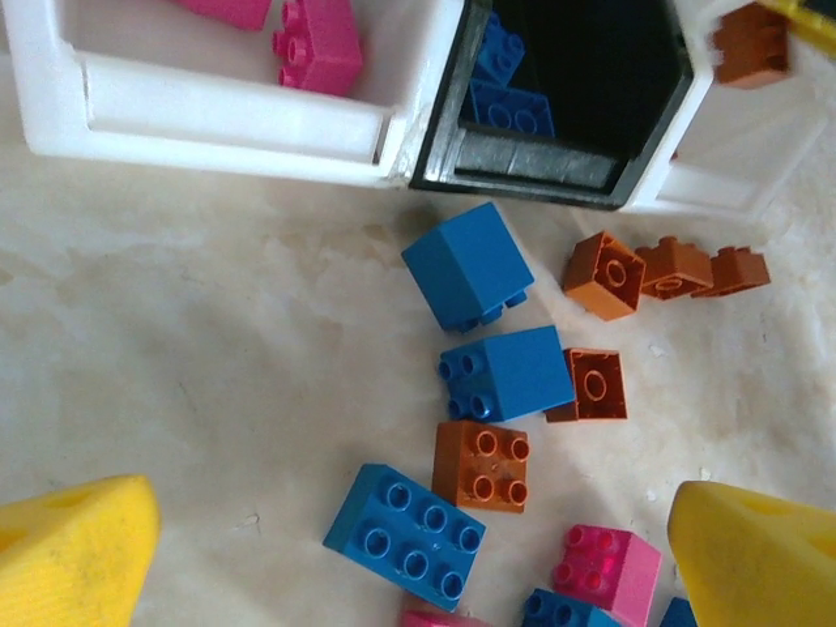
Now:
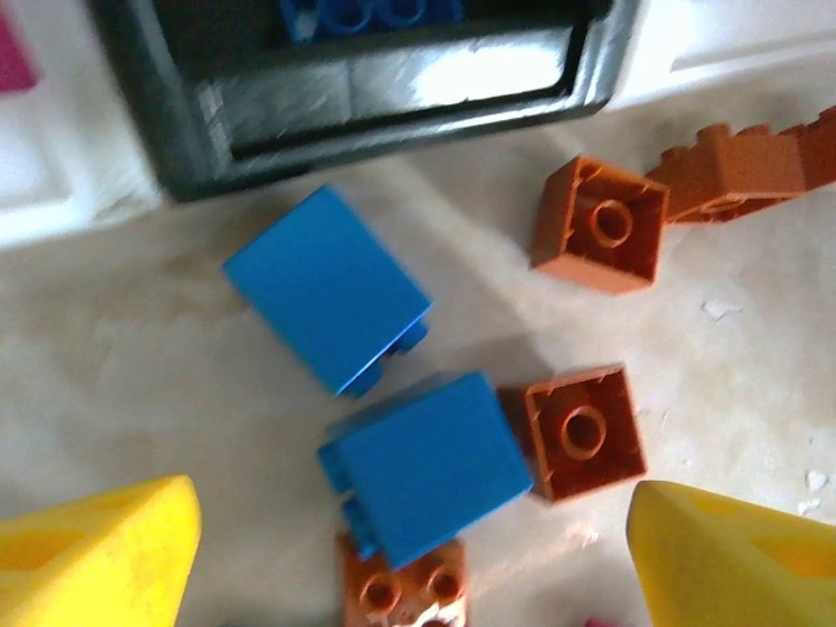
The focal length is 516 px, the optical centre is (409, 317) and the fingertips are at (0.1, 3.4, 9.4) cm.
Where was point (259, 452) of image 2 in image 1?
[401, 355]
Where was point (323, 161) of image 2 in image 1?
[486, 190]
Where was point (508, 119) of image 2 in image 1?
[575, 199]
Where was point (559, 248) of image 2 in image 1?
[591, 277]
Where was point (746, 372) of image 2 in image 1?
[671, 395]
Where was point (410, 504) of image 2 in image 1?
[516, 386]
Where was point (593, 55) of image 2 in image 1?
[624, 178]
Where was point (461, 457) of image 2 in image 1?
[543, 368]
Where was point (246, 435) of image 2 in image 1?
[395, 342]
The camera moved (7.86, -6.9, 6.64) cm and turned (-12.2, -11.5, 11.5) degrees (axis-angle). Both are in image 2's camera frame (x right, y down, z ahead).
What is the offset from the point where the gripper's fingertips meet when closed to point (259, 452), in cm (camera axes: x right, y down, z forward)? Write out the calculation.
In image 1: (401, 355)
Lens distortion: small
Without the rotation = (401, 355) rotated by (12.2, 11.5, -11.5) degrees = (502, 235)
Disparity in x = 502 - 259 = 243 px
Pixels from centre = 502 - 409 = 93 px
Depth = (focal length × move right - pixels from centre × move ahead) / disparity = (516 × 7.86 - 93 × 6.64) / 243 = (4055.76 - 617.52) / 243 = 3438.24 / 243 = 14.1 cm
Right of the camera = (x - centre x) × depth / focal length = (259 - 409) × 14.1 / 516 = -4.1 cm
Down from the camera = (y - centre y) × depth / focal length = (452 - 317) × 14.1 / 516 = 3.7 cm
From the fingertips = (right, down, depth) - fingertips = (-4.1, 3.7, 14.1) - (0.1, 3.4, 9.4) = (-4.2, 0.3, 4.7) cm
Between the fingers? no
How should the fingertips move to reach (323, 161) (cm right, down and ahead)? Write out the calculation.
In image 1: (486, 190)
Lens distortion: small
Without the rotation = (486, 190) rotated by (12.2, 11.5, -11.5) degrees = (565, 29)
Disparity in x = 565 - 323 = 242 px
Pixels from centre = 565 - 409 = 156 px
Depth = (focal length × move right - pixels from centre × move ahead) / disparity = (516 × 7.86 - 156 × 6.64) / 242 = (4055.76 - 1035.84) / 242 = 3019.92 / 242 = 12.5 cm
Right of the camera = (x - centre x) × depth / focal length = (323 - 409) × 12.5 / 516 = -2.1 cm
Down from the camera = (y - centre y) × depth / focal length = (161 - 317) × 12.5 / 516 = -3.8 cm
From the fingertips = (right, down, depth) - fingertips = (-2.1, -3.8, 12.5) - (0.1, 3.4, 9.4) = (-2.2, -7.2, 3.1) cm
Between the fingers? no
